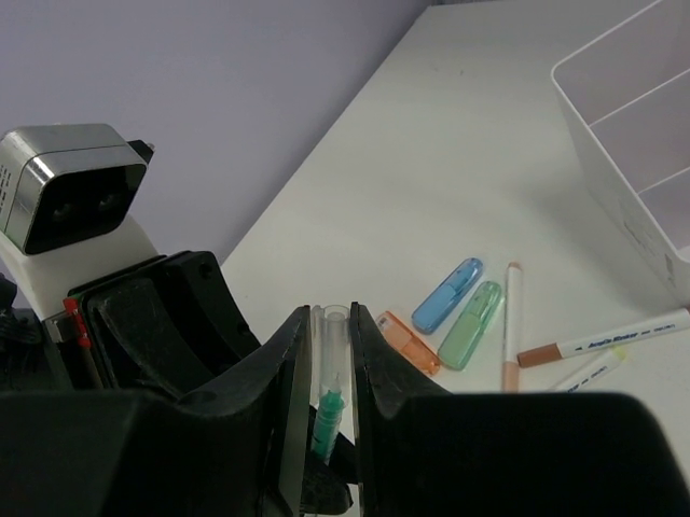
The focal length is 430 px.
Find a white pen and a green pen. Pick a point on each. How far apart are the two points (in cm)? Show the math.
White pen: at (513, 275), depth ~ 37.6 cm
Green pen: at (464, 338), depth ~ 36.9 cm
Gap across the image ~ 7.2 cm
Depth gap = 37.6 - 36.9 = 0.7 cm
Total distance = sqrt(gap across the image**2 + depth gap**2) = sqrt(7.2**2 + 0.7**2) = 7.2 cm
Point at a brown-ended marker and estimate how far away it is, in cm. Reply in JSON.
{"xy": [658, 327], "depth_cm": 29.2}
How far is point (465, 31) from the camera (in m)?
0.618
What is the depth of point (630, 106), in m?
0.269
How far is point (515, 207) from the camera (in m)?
0.418
